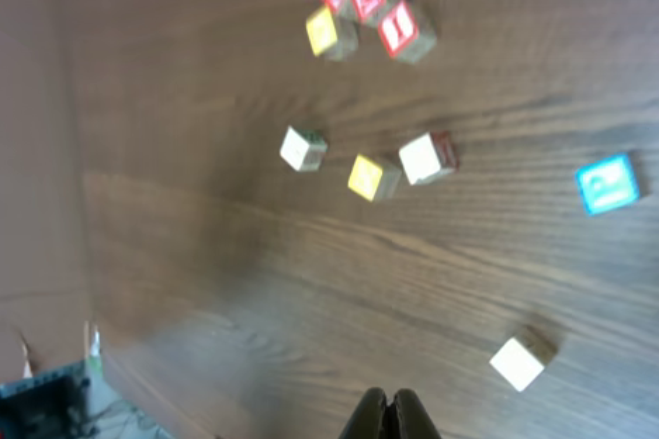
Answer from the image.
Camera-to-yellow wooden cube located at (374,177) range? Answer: 0.383m
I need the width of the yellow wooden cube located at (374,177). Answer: 0.040m
